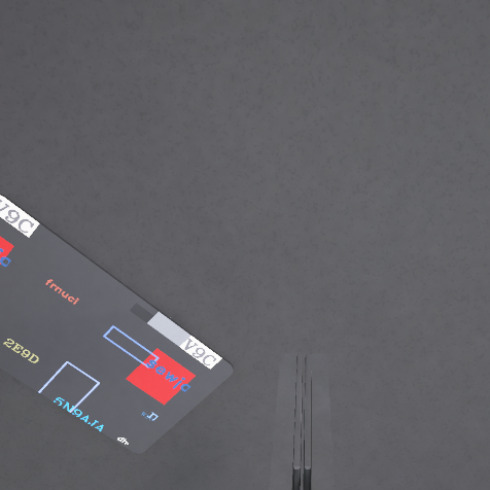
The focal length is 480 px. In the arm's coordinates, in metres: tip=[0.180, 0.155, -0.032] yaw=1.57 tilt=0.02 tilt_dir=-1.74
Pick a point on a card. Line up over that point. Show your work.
Card: pixel (82, 331)
Where the gripper would land: (306, 323)
Error right in the picture ≈ -0.069 m
Error up in the picture ≈ -0.006 m
Picture right, in the arm's axes = (cos(yaw), sin(yaw)) = (cos(1.57), sin(1.57)) = (0.001, 1.000)
Picture up, in the arm's axes = (-sin(yaw), cos(yaw)) = (-1.000, 0.001)
Move = error right × picture right + error up × picture up = -0.069 × (0.001, 1.000) + (-0.006) × (-1.000, 0.001) = (0.006, -0.069) m
Target = tip + move = (0.180, 0.155) + (0.006, -0.069) = (0.186, 0.086) m
Length of the move = √(0.006² + (-0.069)²) = 0.069 m
Lined up before moving (within 0.02 m)? 0.069 ≥ 0.02, so no
